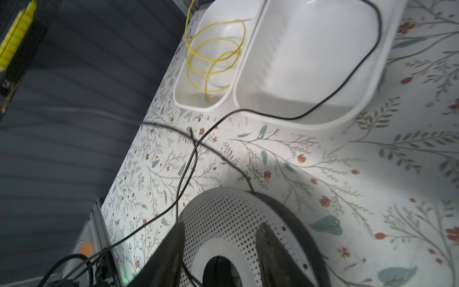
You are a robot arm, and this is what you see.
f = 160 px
1. Distance of the grey perforated spool from the gripper fingertips?
11 centimeters.
